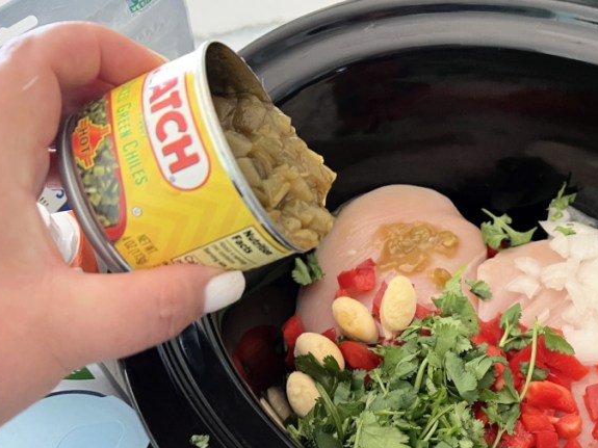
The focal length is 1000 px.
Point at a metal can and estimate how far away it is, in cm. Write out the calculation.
Location: (171, 170)
Opposite edges: (120, 87), (228, 268)
Apparent span = sqrt((228 - 120)^2 + (268 - 87)^2) = 211 px
Physical span: about 6.5 cm
Depth = focal length * physical span / apparent span = 1000 * 6.5 / 211 = 30.8 cm
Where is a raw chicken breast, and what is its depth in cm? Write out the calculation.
Location: (370, 245)
Opposite edges: (300, 294), (460, 215)
Apparent span = sqrt((460 - 300)^2 + (294 - 215)^2) = 178 px
Physical span: about 8.5 cm
Depth = focal length * physical span / apparent span = 1000 * 8.5 / 178 = 47.8 cm
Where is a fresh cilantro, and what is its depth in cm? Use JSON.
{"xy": [431, 428], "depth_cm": 40.7}
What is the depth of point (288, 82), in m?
0.430
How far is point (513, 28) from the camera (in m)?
0.444
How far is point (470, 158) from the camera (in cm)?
49.4
